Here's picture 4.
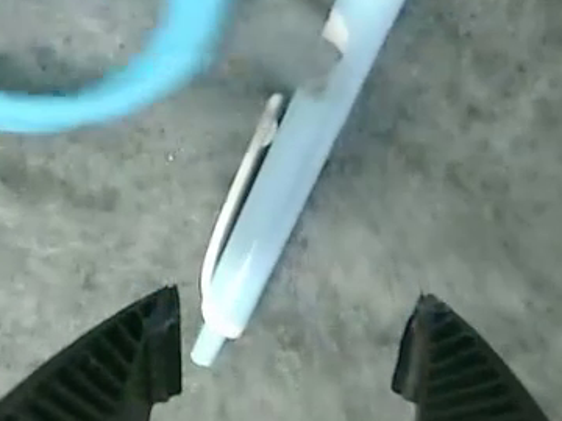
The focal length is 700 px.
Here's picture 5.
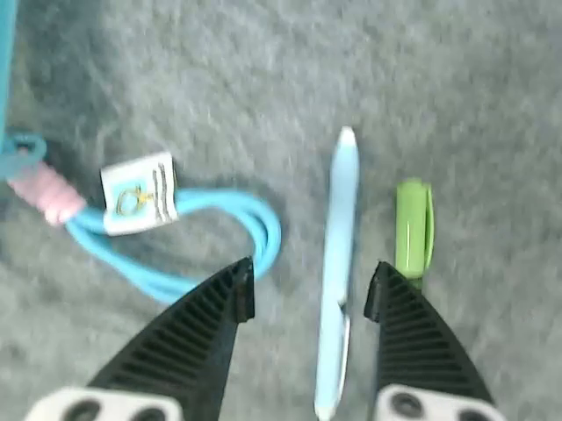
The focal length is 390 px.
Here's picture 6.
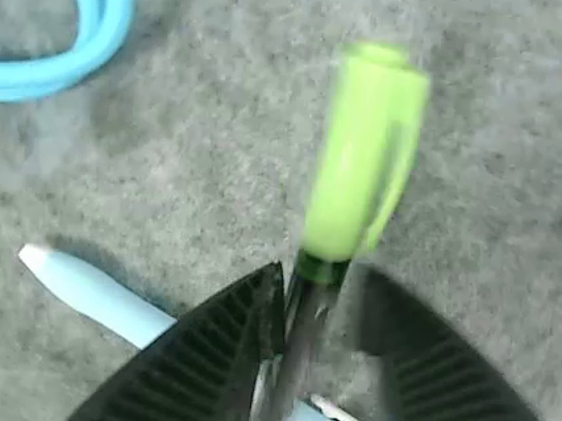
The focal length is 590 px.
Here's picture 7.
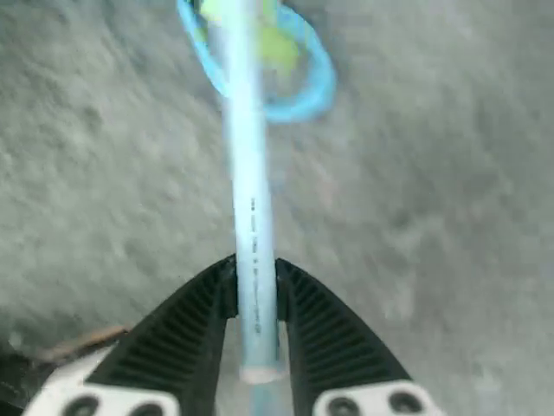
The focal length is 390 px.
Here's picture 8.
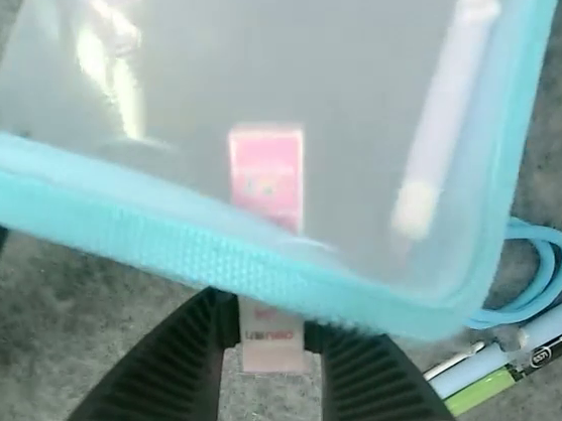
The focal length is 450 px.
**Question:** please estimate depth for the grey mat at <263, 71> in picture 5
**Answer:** roughly 159mm

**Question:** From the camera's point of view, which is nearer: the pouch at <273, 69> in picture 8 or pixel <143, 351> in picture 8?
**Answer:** pixel <143, 351> in picture 8

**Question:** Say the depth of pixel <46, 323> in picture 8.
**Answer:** roughly 216mm

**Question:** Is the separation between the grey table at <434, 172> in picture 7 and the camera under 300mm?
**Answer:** yep

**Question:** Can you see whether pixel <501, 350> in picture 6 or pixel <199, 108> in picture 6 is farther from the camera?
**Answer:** pixel <501, 350> in picture 6

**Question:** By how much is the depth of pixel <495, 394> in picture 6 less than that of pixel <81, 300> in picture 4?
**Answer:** 59mm

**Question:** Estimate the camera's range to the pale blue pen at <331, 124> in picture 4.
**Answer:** roughly 139mm

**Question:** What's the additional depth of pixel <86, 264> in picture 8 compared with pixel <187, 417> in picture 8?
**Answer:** roughly 125mm

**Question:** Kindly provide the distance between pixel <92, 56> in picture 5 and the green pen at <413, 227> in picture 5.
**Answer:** roughly 145mm

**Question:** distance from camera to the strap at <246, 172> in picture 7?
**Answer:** roughly 121mm

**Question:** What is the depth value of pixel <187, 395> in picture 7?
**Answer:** roughly 80mm

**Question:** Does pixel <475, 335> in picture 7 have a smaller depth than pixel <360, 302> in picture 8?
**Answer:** nope

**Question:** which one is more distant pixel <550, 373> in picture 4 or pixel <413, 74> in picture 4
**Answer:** pixel <550, 373> in picture 4

